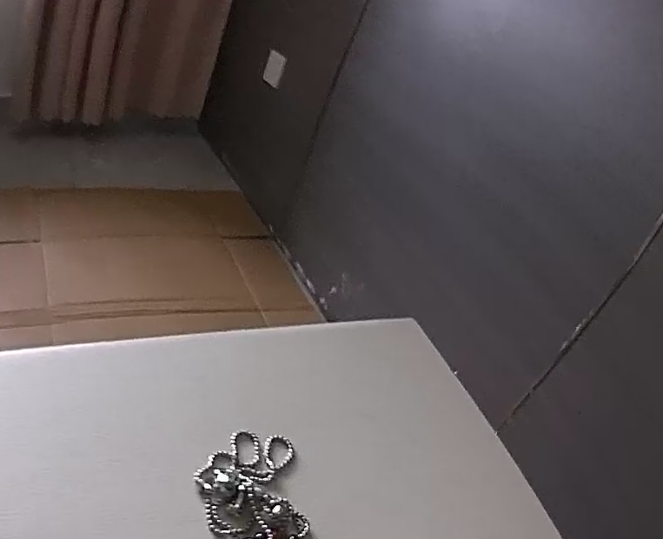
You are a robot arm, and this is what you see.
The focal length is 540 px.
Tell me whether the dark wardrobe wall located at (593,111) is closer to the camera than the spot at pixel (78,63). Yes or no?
yes
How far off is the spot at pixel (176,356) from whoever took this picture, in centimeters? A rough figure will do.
Estimated at 30 cm.
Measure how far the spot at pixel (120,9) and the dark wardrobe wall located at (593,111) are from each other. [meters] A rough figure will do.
About 1.22 m apart.
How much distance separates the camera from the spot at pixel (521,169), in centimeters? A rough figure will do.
Roughly 74 cm.
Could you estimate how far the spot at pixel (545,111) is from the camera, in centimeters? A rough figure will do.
That's 70 cm.
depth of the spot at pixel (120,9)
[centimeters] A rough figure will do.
129 cm or so.
